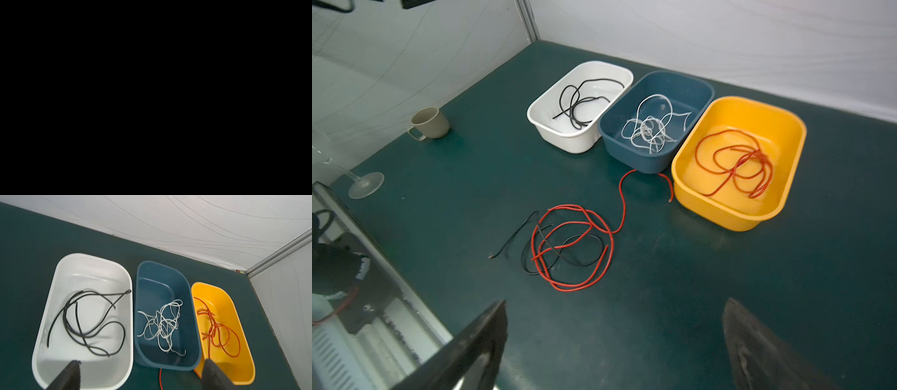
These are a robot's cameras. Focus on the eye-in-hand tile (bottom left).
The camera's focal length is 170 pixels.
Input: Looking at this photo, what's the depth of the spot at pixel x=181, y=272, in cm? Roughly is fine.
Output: 61
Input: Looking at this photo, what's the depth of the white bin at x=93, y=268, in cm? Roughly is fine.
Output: 40
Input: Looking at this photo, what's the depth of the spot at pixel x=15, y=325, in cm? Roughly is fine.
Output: 31
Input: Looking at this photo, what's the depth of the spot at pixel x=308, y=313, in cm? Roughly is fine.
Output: 69
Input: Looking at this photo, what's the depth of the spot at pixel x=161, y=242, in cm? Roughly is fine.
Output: 62
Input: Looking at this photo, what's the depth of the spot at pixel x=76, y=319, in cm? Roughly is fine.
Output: 36
